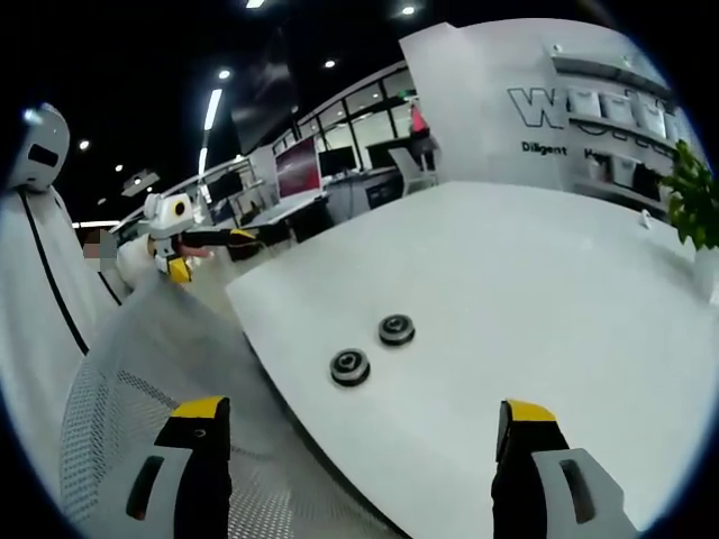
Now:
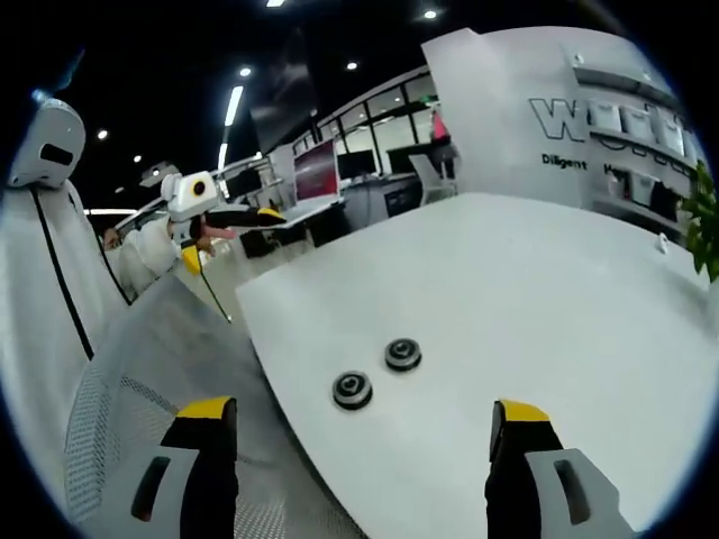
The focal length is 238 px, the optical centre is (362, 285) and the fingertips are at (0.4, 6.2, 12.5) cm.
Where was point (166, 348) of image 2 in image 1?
[160, 347]
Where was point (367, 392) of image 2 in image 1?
[364, 368]
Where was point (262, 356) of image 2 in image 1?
[257, 347]
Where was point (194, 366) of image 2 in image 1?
[189, 363]
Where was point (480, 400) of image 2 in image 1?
[473, 375]
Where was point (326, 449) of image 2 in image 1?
[329, 429]
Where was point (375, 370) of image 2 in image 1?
[370, 345]
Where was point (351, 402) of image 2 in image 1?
[349, 379]
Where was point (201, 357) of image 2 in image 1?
[195, 355]
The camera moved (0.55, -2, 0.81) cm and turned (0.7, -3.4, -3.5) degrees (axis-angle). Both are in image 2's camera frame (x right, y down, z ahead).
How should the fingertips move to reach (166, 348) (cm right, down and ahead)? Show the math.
Match in image 1: (160, 347)
Lens distortion: too large to triangulate
Estimated depth: about 21.3 cm
Right of the camera: about -24.3 cm
Down from the camera: about 7.9 cm
Offset = (right, down, depth) - fingertips = (-24.3, 7.9, 21.3) - (0.4, 6.2, 12.5) = (-24.7, 1.7, 8.8) cm
Between the fingers? no
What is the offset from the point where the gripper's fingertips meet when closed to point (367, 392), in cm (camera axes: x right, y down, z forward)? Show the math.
Match in image 1: (364, 368)
Lens distortion: too large to triangulate
Estimated depth: about 22.5 cm
Right of the camera: about 0.5 cm
Down from the camera: about 10.9 cm
Offset = (right, down, depth) - fingertips = (0.5, 10.9, 22.5) - (0.4, 6.2, 12.5) = (0.1, 4.7, 10.0) cm
Between the fingers? no
